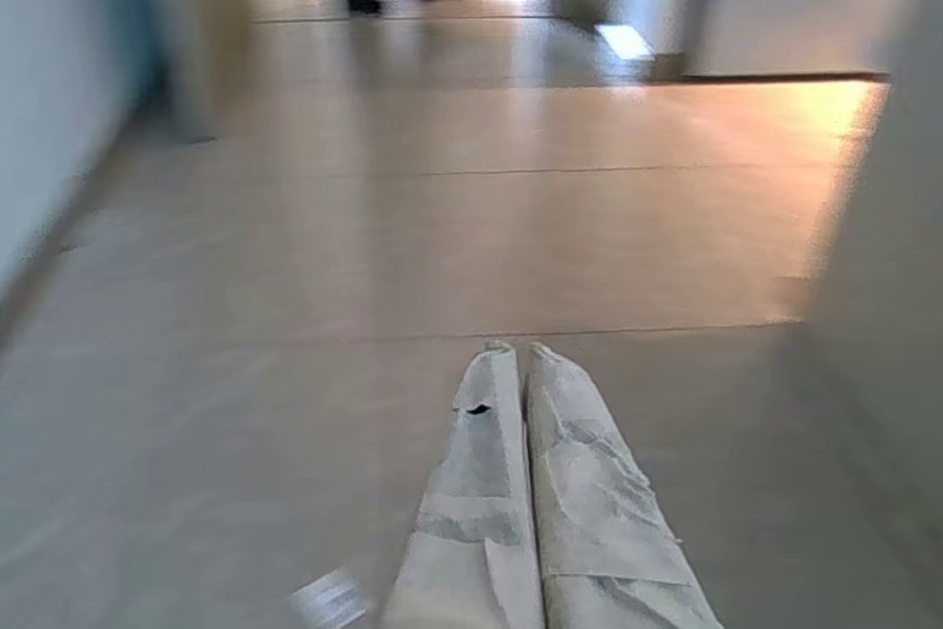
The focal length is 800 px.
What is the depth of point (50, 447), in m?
1.068
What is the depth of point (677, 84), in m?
2.169
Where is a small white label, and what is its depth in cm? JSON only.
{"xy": [331, 603], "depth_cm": 88.7}
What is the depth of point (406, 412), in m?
1.131
